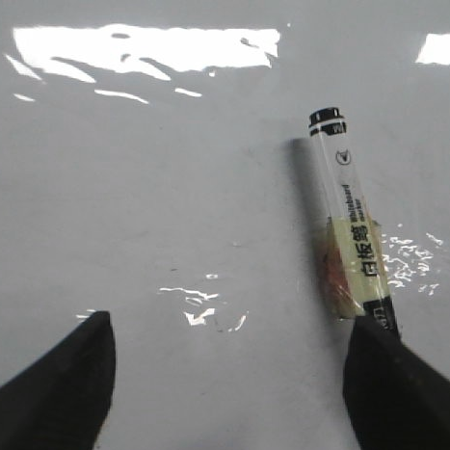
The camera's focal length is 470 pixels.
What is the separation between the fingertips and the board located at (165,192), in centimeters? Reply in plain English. The gap from the gripper tips to the board located at (165,192) is around 9.7 centimeters.
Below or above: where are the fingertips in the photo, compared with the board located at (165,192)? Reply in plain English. The fingertips appear below the board located at (165,192) in the photo.
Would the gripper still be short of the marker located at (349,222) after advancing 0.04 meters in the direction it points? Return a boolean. true
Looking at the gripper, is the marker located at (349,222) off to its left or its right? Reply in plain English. With respect to the fingers, the marker located at (349,222) is located on the right.
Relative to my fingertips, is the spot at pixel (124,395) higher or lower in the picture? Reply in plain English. In the picture, the spot at pixel (124,395) appears lower than the fingertips.
